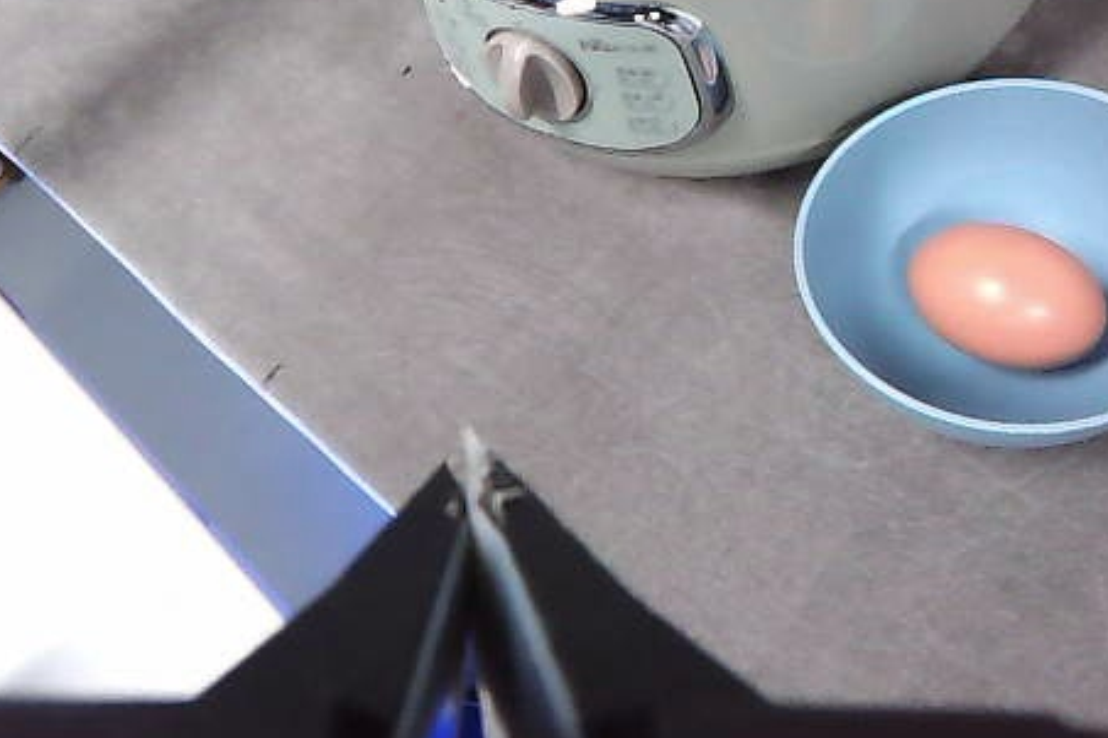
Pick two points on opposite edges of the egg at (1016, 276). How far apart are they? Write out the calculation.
True size ≈ 4.4 cm
Edge pixels: (976, 356), (1038, 233)
Size in the image = √((1038 − 976)² + (356 − 233)²) = 138 px
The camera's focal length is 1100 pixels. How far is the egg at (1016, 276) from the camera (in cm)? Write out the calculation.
Depth = focal length × true size / size in the image = 1100 × 4.4 / 138 = 35.1 cm
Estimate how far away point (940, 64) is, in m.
0.375
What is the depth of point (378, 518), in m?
0.419
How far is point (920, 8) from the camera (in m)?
0.347
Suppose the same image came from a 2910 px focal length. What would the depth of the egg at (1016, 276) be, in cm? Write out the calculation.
Depth = focal length × true size / size in the image = 2910 × 4.4 / 138 = 92.8 cm
